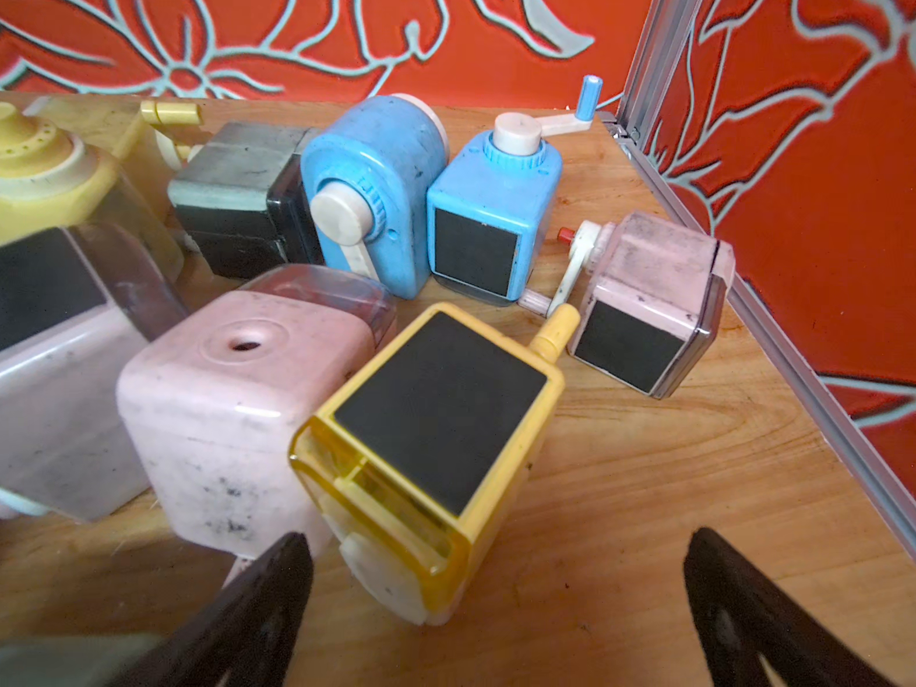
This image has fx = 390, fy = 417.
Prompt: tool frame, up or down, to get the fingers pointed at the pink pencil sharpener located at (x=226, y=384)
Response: up

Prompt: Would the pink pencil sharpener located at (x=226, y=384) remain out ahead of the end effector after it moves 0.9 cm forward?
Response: yes

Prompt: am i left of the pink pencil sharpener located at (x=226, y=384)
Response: no

